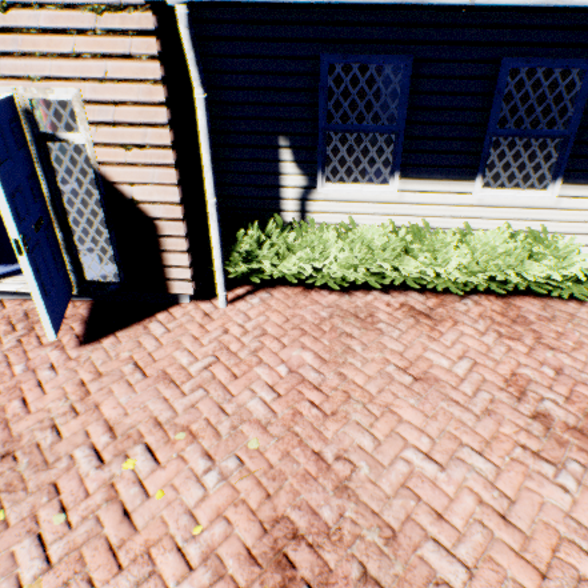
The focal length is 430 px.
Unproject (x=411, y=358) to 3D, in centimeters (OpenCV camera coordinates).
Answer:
(123, 66, 441)

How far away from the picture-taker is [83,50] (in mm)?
3958

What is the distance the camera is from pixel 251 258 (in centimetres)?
535

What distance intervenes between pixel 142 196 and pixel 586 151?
17.1 feet

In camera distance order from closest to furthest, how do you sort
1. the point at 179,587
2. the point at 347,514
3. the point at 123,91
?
the point at 179,587, the point at 347,514, the point at 123,91

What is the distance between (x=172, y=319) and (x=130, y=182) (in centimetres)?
162

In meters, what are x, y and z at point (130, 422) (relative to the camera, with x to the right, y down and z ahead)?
(-1.42, 1.11, 3.82)

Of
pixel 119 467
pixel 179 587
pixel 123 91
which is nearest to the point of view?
pixel 179 587

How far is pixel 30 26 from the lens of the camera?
3.90m

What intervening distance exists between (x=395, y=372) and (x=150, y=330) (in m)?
2.79

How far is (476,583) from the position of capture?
261 cm

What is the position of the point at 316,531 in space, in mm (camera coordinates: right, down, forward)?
(161, 1610, 2926)

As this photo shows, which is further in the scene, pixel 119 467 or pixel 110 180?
pixel 110 180

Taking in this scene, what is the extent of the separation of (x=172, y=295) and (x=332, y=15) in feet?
12.1

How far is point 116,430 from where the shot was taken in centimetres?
375

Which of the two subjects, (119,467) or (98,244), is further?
(98,244)

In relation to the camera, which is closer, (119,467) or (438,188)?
(119,467)

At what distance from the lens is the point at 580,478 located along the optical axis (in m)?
3.17

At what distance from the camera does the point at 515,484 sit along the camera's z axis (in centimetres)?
315

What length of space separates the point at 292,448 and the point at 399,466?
857 millimetres

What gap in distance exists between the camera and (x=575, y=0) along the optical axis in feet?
10.2

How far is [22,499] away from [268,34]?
4.93 metres

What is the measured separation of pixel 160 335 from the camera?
4.88 metres
